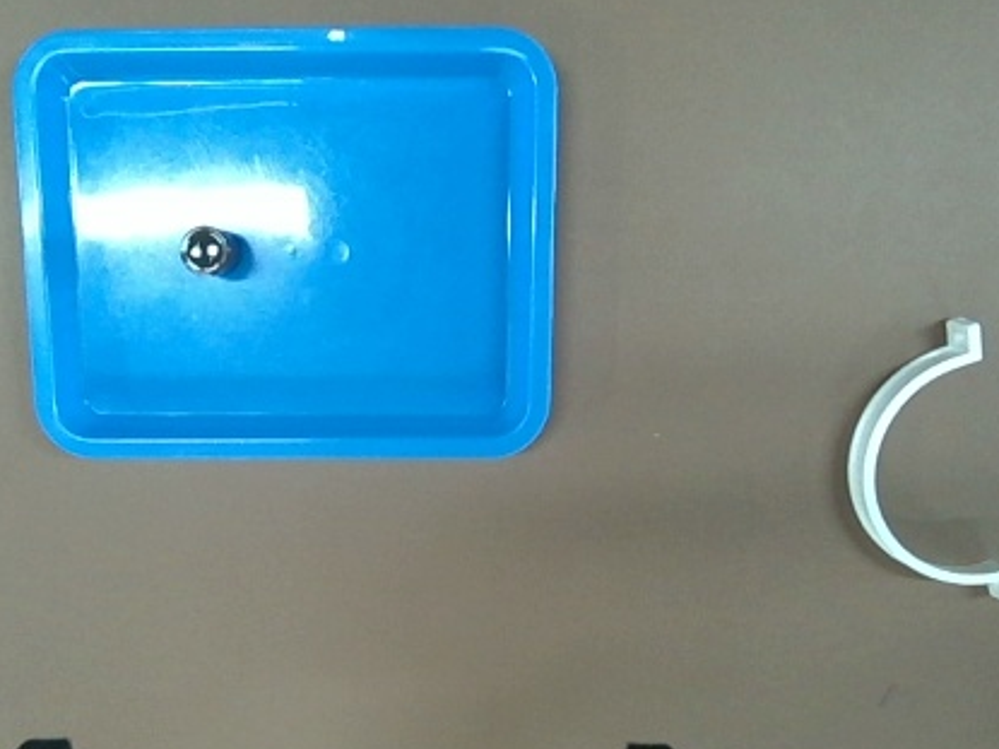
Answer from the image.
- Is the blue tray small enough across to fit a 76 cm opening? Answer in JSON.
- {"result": true}
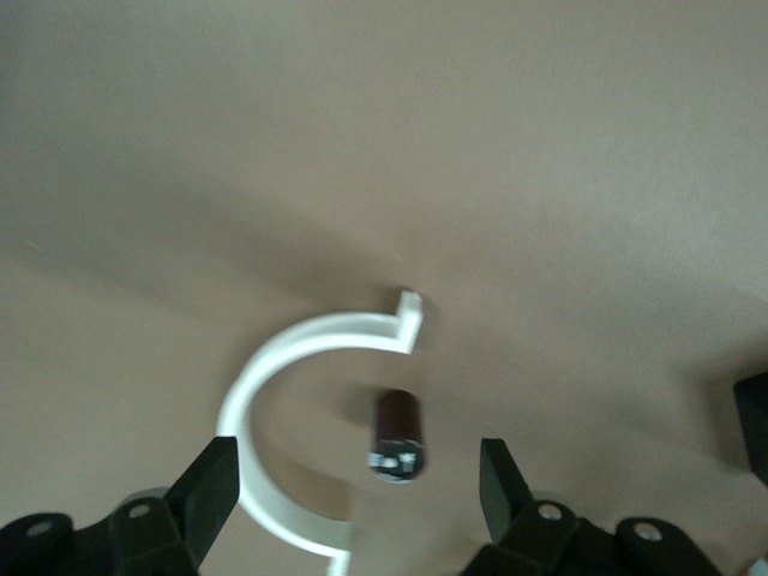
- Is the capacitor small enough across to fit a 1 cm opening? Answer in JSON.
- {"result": false}
